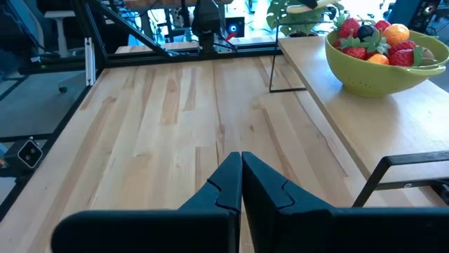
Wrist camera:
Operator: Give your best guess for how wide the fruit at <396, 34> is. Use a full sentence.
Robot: For the fruit at <396, 34>, the width is 1.1 in.
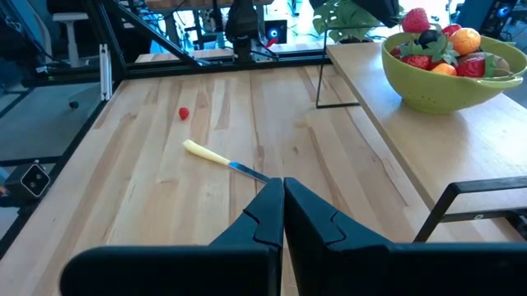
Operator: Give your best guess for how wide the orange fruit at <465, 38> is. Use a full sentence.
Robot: For the orange fruit at <465, 38>, the width is 1.3 in.
